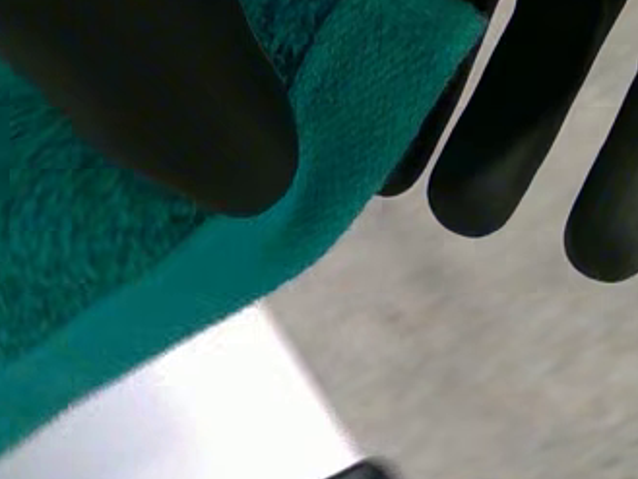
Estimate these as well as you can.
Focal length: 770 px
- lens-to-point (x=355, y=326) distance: 714mm
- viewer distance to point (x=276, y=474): 615mm
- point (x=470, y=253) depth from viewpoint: 663mm
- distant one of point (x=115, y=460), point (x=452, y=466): point (x=452, y=466)
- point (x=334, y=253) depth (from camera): 706mm
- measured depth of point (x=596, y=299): 633mm
